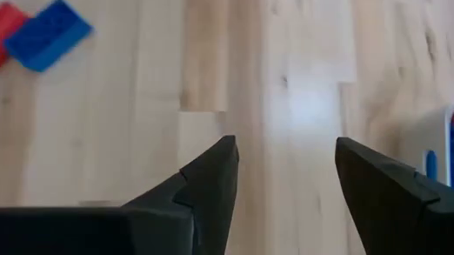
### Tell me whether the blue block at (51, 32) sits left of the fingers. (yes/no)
yes

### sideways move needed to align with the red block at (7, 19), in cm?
left 23.9 centimeters

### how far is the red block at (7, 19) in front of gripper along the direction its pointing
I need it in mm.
163 millimeters

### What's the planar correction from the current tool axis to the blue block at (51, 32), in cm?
left 20.3 centimeters / up 2.4 centimeters

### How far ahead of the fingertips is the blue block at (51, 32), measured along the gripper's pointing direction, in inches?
6.4 inches

